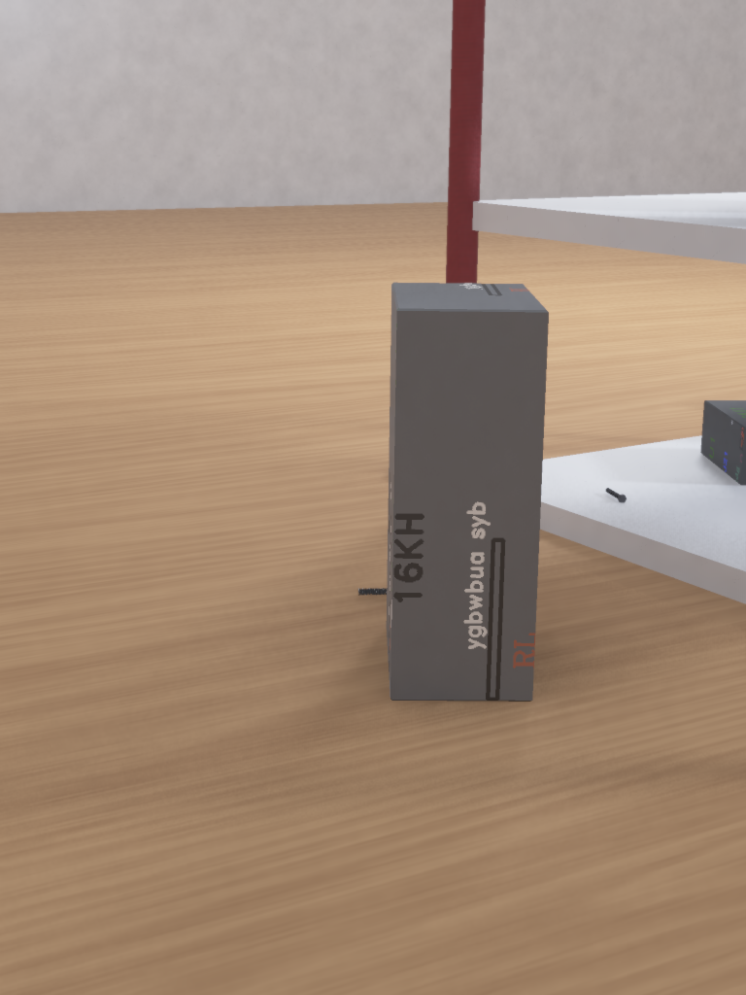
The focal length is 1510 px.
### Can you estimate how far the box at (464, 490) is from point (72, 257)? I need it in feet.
about 6.3 ft

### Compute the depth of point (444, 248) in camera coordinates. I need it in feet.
about 8.8 ft

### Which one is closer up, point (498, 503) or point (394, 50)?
point (498, 503)

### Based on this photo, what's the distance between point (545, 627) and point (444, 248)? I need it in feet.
about 6.5 ft

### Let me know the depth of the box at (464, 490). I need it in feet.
about 2.0 ft

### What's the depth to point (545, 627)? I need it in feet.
about 2.4 ft

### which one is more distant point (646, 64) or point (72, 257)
point (646, 64)

